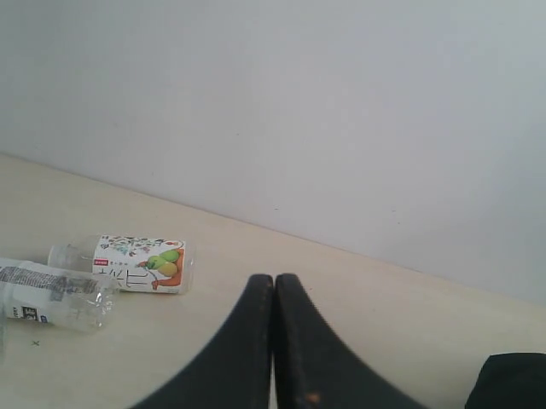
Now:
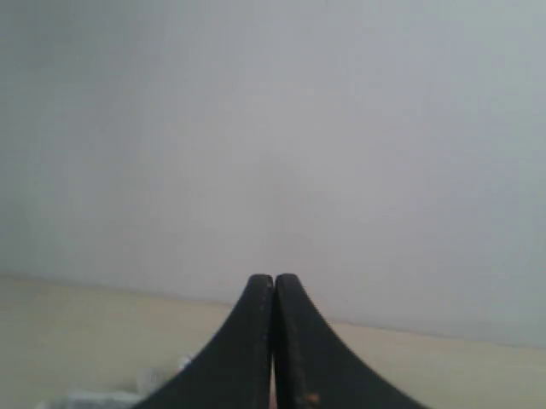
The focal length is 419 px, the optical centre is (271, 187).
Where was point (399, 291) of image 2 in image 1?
[334, 215]
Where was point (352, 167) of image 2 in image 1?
[314, 84]
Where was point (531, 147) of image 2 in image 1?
[491, 95]
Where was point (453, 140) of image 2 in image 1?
[419, 73]
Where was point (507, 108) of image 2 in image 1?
[479, 50]
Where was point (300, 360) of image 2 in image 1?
on the gripper
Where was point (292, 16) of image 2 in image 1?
out of view
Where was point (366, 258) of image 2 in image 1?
[309, 180]
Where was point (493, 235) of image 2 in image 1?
[433, 175]
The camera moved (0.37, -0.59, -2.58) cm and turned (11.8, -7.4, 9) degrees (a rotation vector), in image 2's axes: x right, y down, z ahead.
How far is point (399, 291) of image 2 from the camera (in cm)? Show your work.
In image 1: (334, 215)
Lens distortion: small
Without the rotation = (334, 215) rotated by (-11.8, 7.4, -9) degrees = (405, 291)
Parallax in x = 405 - 399 = 6 px, too small to triangulate
Depth by eye ≈ 71.9 cm
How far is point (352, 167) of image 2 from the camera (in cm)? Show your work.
In image 1: (314, 84)
Lens distortion: small
Without the rotation = (314, 84) rotated by (-11.8, 7.4, -9) degrees = (358, 161)
Parallax in x = 358 - 352 = 6 px, too small to triangulate
Depth by eye ≈ 67.8 cm
